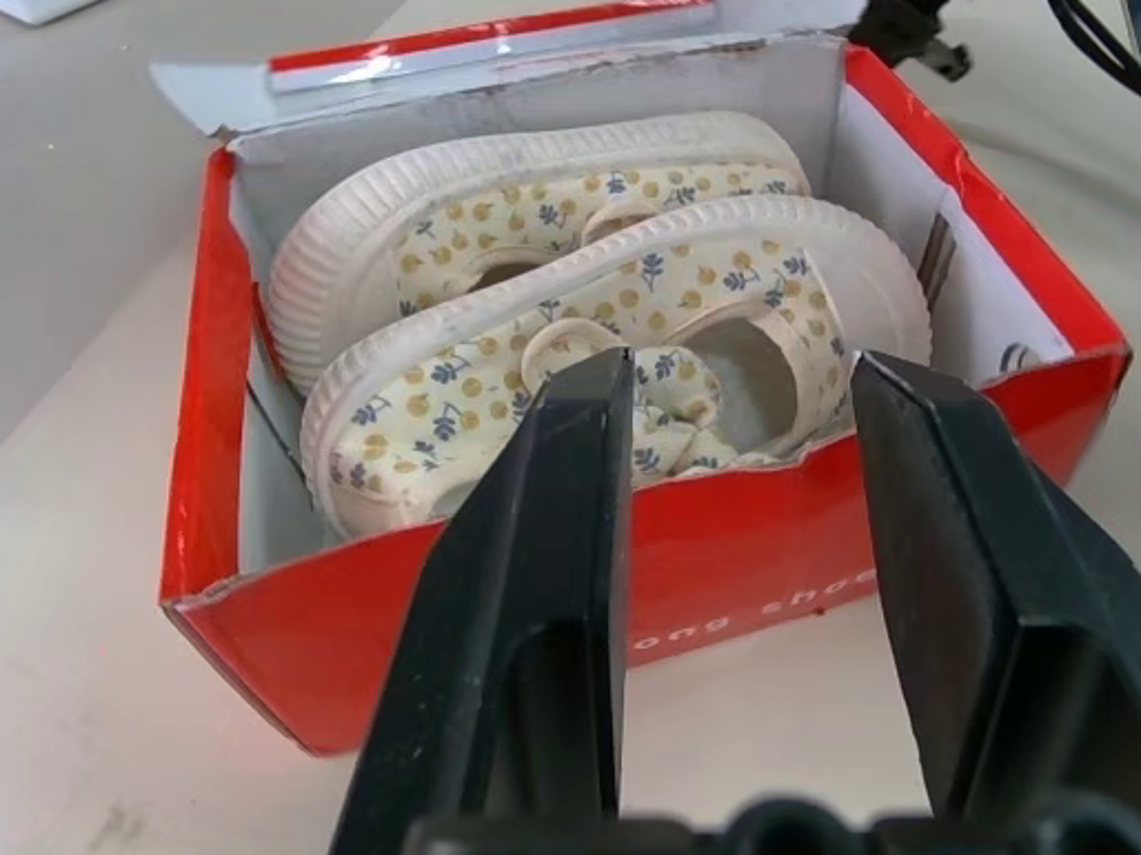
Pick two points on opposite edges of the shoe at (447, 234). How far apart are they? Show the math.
Actual span ≈ 13.7 cm
Opposite edges: (270, 306), (746, 115)
Span in the image = √((746 − 270)² + (306 − 115)²) = 513 px
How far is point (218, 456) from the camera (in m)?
0.164
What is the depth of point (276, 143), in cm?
23.6
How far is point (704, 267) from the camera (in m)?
0.205
